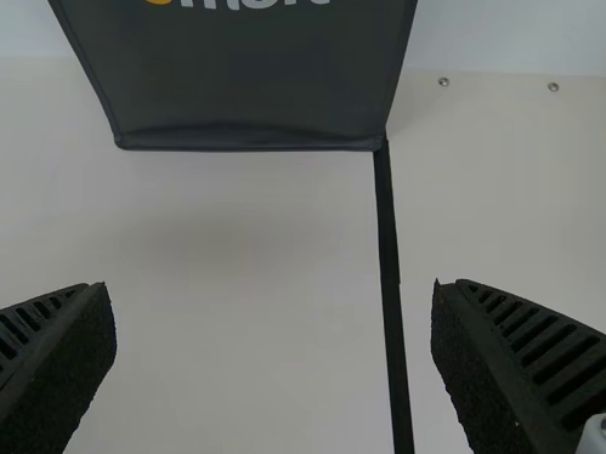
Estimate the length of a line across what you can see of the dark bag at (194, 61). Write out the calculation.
Real size ≈ 28.8 cm
Endpoints: (80, 61), (401, 61)
Apparent size = 401 - 80 = 321 px
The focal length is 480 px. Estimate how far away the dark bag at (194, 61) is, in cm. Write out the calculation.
Distance = focal length · real size / apparent size = 480 · 28.8 / 321 = 43.1 cm
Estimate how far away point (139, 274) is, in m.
0.461
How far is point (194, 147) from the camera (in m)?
0.519
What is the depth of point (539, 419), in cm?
7.1
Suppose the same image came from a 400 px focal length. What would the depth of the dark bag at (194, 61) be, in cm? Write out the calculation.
Distance = focal length · real size / apparent size = 400 · 28.8 / 321 = 35.9 cm
